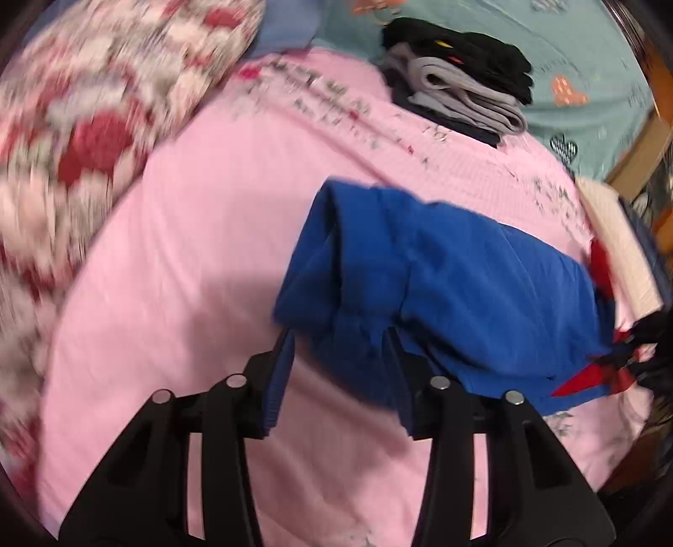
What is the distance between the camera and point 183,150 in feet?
0.699

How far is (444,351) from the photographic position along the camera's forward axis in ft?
0.403

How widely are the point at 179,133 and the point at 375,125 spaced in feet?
0.810

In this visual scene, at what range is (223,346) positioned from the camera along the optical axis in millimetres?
139

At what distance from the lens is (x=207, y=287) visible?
0.511ft

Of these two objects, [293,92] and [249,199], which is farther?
[293,92]

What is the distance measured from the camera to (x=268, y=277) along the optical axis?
0.173m

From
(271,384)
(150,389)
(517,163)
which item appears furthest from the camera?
(517,163)

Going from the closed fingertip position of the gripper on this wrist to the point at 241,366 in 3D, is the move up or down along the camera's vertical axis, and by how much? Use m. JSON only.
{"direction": "down", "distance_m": 0.023}

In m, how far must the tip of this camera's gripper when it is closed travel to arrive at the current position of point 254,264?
0.082

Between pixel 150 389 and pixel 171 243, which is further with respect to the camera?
pixel 171 243

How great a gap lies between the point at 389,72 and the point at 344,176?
312 millimetres

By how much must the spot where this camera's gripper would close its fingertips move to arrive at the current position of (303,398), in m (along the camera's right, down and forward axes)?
(-0.019, 0.038, 0.000)

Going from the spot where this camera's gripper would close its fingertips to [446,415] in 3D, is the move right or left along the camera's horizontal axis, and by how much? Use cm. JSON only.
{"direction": "right", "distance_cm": 3.0}

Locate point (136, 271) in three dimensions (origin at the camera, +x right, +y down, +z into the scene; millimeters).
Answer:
(-142, 2, 144)

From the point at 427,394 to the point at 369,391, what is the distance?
66 mm

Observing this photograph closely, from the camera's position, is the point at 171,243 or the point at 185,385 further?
the point at 171,243

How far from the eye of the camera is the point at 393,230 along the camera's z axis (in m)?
0.145

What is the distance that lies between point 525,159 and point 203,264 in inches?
24.82

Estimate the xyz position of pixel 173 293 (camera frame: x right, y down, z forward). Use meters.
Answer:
(-0.107, 0.017, 0.145)

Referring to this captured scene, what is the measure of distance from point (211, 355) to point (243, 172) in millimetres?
163

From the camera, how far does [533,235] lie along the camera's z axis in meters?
0.301

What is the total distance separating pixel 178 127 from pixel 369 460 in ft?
1.157

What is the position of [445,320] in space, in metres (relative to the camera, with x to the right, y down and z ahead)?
(0.053, 0.026, 0.118)

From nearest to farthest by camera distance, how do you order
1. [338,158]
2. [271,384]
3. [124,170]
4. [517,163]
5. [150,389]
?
[271,384], [150,389], [124,170], [338,158], [517,163]

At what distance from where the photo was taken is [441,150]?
13.02 inches

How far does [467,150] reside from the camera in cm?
35.7
